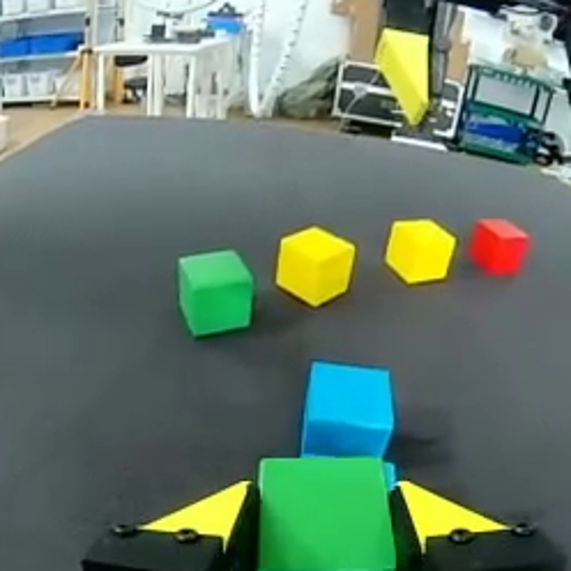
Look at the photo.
**Question:** When handing tools across in bottom-to-top image order, which of the green cube near (x=323, y=507) or the yellow cube near (x=314, y=265) passes over first?
**Answer:** The green cube

**Question:** Rotate this image 180 degrees: would the green cube near (x=323, y=507) then appear higher than the red cube near (x=498, y=242)?
**Answer:** Yes

**Question:** If the true camera distance of the yellow cube near (x=314, y=265) were mistakenly recorded as the distance of the green cube near (x=323, y=507), would the recorded value for the green cube near (x=323, y=507) be too low or too high?
**Answer:** Too high

**Question:** On the horizontal interval spanning the centers of the red cube near (x=498, y=242) and the green cube near (x=323, y=507), which end, right or left, is the red cube near (x=498, y=242) at?
**Answer:** Right

**Question:** A hand reaching in from which edge of the photo is more likely to knock the red cube near (x=498, y=242), right or left?
**Answer:** Right

